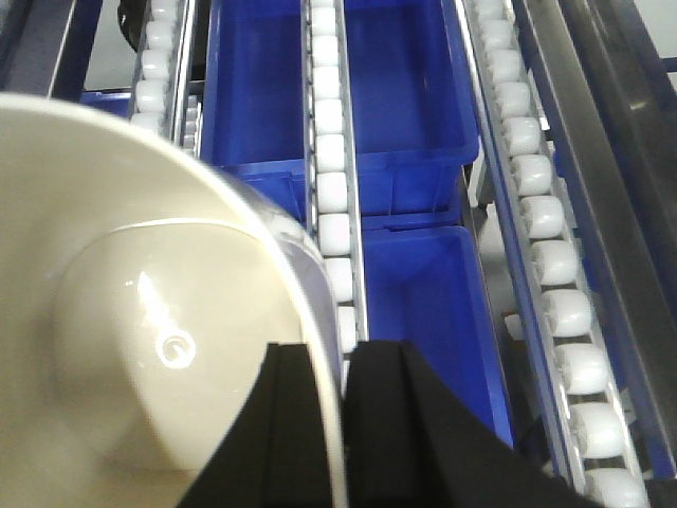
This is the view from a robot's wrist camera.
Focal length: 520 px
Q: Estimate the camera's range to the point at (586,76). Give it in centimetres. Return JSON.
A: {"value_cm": 42.4}
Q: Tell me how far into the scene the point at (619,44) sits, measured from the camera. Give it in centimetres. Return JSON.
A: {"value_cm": 39.9}
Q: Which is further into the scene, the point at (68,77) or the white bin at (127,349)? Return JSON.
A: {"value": "point at (68,77)"}
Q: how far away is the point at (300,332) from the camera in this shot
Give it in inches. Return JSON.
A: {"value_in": 6.7}
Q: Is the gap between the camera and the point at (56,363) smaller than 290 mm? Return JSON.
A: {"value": true}
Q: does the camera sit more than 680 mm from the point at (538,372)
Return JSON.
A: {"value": false}
